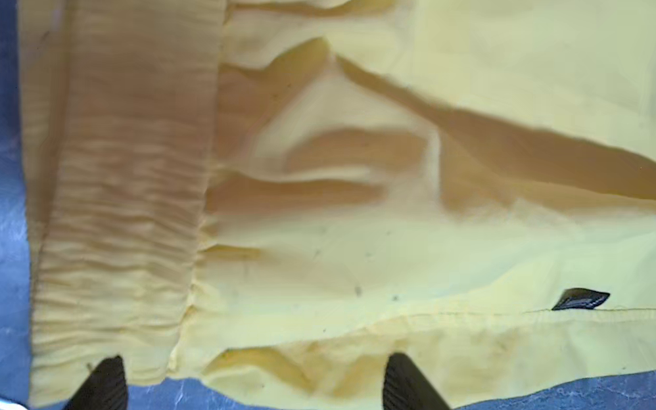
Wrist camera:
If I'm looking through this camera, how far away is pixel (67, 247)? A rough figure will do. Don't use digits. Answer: Twelve centimetres.
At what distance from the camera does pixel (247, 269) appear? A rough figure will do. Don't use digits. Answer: Fourteen centimetres.
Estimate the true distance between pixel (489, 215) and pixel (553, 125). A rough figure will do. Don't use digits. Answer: Ten centimetres.
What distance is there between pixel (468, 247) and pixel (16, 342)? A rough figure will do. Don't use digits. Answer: Seventeen centimetres.
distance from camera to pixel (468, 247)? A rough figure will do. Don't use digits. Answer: Sixteen centimetres.
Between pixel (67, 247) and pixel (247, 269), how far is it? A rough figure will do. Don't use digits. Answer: Five centimetres.
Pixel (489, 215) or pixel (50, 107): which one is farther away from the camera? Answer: Pixel (489, 215).
